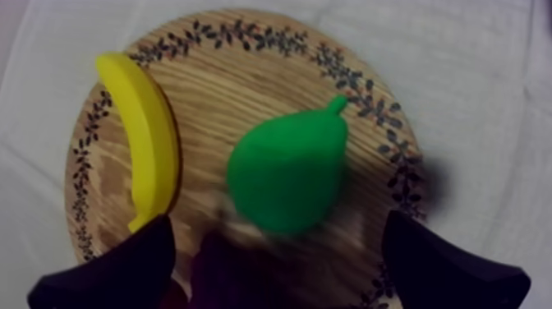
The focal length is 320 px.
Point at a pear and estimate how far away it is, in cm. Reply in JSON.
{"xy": [286, 162], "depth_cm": 18.3}
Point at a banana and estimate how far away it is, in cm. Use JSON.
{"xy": [136, 95], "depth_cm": 21.7}
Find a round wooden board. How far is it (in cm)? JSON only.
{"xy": [246, 67], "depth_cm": 23.8}
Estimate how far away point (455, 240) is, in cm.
20.8
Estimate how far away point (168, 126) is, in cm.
23.1
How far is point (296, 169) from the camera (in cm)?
18.3
